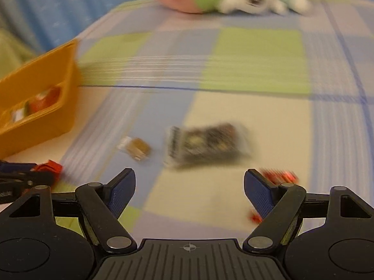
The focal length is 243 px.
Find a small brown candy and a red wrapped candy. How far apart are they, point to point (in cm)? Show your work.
Small brown candy: pixel (136, 147), depth ≈ 26.3 cm
Red wrapped candy: pixel (279, 176), depth ≈ 20.0 cm
Gap in the image plane ≈ 13.8 cm
Depth gap = 26.3 − 20.0 = 6.3 cm
Total distance = √(gap in the image plane² + depth gap²) = √(13.8² + 6.3²) = 15.2 cm
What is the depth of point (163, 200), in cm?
22.1
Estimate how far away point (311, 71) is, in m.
0.300
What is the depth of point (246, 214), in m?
0.193
